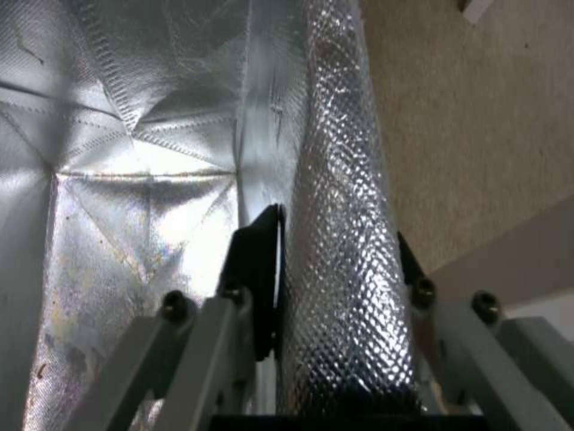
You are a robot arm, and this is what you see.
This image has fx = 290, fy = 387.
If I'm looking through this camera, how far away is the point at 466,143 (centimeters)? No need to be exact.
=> about 41 centimeters
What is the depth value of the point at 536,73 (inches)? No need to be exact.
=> about 20 inches
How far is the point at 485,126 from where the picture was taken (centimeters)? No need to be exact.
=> about 43 centimeters
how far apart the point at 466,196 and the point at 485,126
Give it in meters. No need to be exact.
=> about 0.11 meters
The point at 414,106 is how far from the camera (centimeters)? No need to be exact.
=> about 41 centimeters
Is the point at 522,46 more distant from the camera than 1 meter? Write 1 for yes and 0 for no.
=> 0
